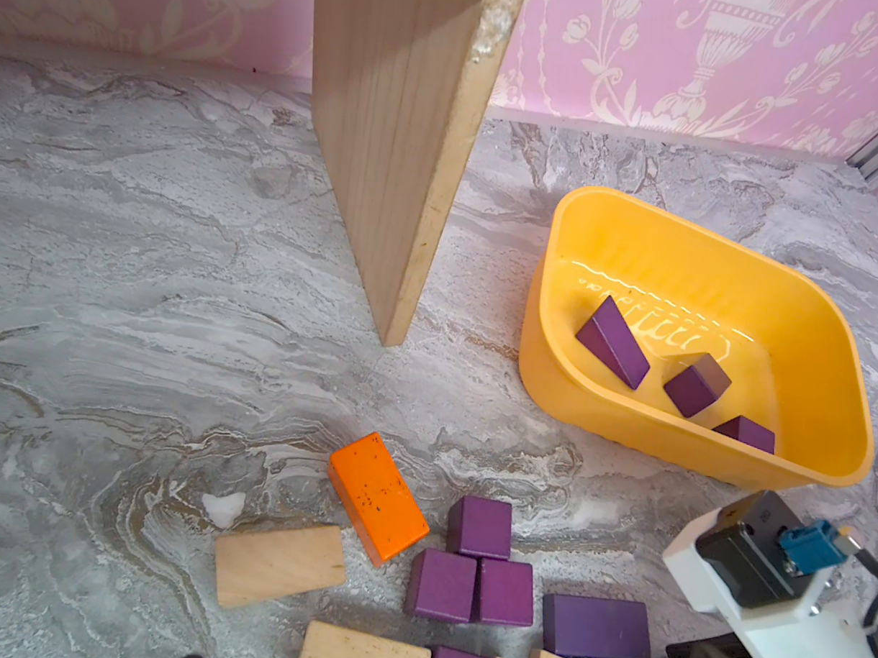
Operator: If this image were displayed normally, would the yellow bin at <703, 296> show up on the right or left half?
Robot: right
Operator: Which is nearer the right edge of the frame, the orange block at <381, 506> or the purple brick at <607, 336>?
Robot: the purple brick
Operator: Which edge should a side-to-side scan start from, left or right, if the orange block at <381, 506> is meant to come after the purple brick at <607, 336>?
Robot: right
